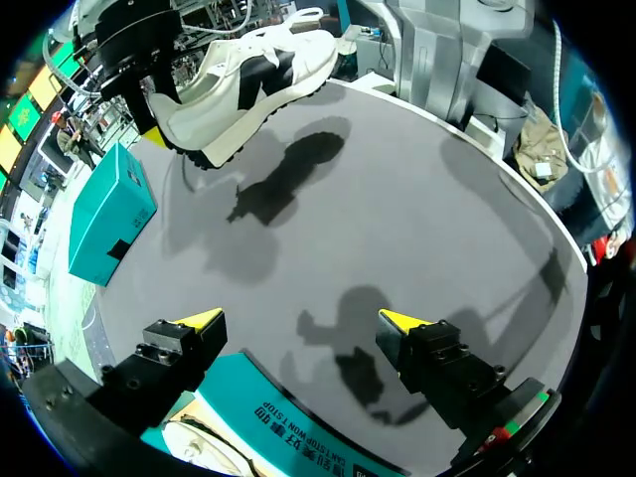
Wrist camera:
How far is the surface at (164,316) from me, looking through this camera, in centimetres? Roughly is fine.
Maybe 31cm.
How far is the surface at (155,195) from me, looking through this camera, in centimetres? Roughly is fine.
Maybe 44cm.
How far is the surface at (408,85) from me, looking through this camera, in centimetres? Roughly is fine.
Maybe 59cm.
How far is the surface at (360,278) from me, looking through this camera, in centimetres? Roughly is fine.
Maybe 29cm.
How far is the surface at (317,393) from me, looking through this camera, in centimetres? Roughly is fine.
Maybe 23cm.
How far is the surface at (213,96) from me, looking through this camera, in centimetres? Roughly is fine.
Maybe 16cm.
